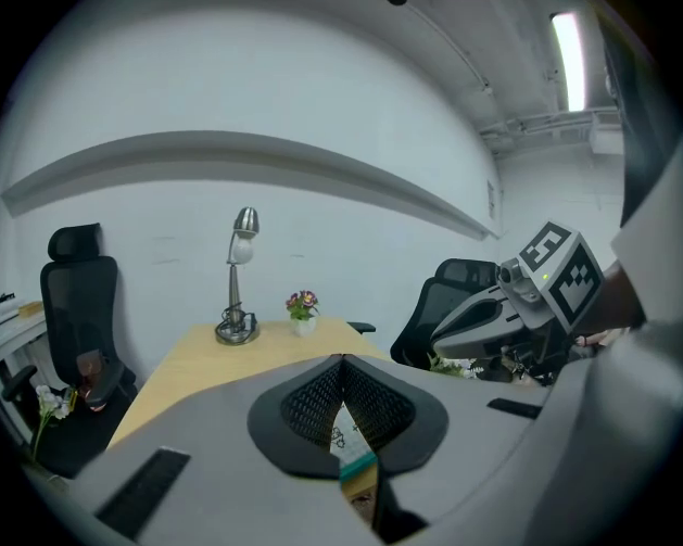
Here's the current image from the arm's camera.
From the lens, pixel (288, 355) is about 41.6 centimetres away.
Depth-wise, of pixel (356, 237) and pixel (352, 424), the nearer is pixel (352, 424).
Comparing pixel (362, 239) with pixel (408, 274), the object at greater depth is pixel (408, 274).
